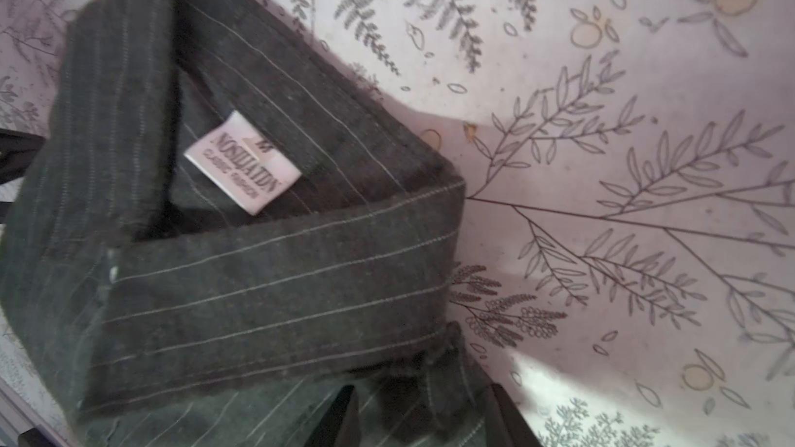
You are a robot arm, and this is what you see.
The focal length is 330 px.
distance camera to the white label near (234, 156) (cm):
10.9
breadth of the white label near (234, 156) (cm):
3.0
